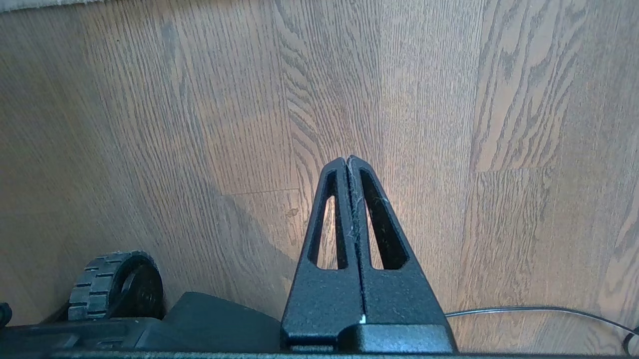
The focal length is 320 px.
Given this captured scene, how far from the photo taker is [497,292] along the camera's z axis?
0.538 metres

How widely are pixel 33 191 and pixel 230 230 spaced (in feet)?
0.974

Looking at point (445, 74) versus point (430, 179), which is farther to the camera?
point (430, 179)

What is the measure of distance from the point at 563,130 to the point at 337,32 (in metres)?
0.334

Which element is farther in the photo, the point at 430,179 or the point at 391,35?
the point at 430,179

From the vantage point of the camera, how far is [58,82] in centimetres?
41.5

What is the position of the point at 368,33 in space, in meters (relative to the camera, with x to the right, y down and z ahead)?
(0.058, -0.181, 0.387)

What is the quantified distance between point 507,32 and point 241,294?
0.549m

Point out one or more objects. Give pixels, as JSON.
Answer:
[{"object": "thin cable", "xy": [538, 308]}]

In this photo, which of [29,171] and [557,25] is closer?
[557,25]

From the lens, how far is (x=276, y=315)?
570 millimetres

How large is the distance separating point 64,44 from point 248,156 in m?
0.262

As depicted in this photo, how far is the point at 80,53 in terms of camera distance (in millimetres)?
400

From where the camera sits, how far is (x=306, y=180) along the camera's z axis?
0.466 metres

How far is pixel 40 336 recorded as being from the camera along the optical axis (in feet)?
1.131

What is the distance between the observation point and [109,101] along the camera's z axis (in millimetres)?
425

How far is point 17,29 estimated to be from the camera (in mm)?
390

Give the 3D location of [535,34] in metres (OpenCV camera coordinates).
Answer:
(0.260, -0.180, 0.386)
